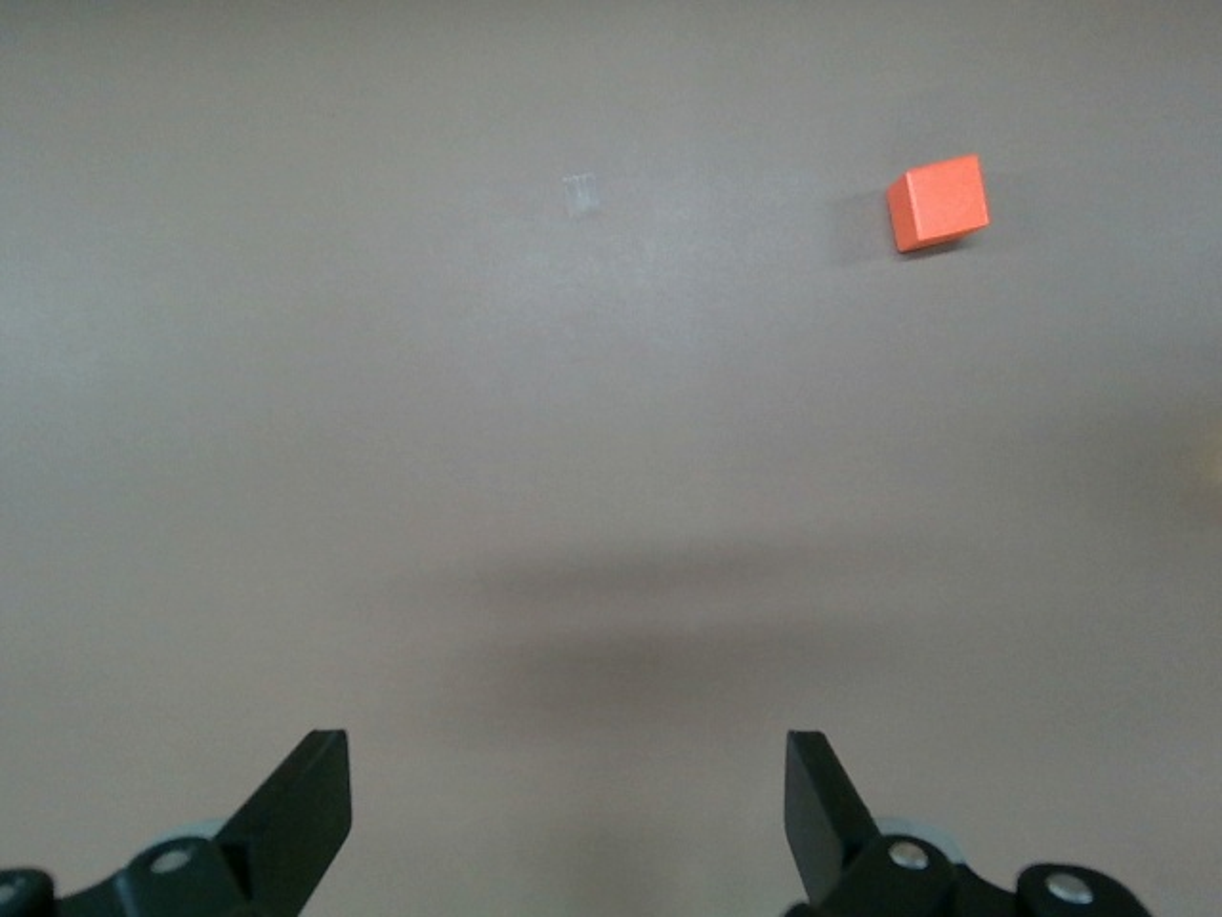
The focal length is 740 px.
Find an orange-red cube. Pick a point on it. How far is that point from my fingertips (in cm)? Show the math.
Where the fingertips would meet: at (570, 746), depth: about 16.4 cm
Orange-red cube: at (940, 205), depth: about 50.9 cm
Forward = object depth - fingertip depth = 50.9 - 16.4 = 34.5 cm
Right of the fingertips: about 23.4 cm
Down from the fingertips: about -24.3 cm
Straight-line distance = sqrt(forward^2 + right^2 + down^2) = sqrt(34.5^2 + 23.4^2 + (-24.3)^2) = 48.3 cm
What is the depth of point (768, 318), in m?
0.567
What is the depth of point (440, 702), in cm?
62.1
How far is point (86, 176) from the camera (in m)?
0.582
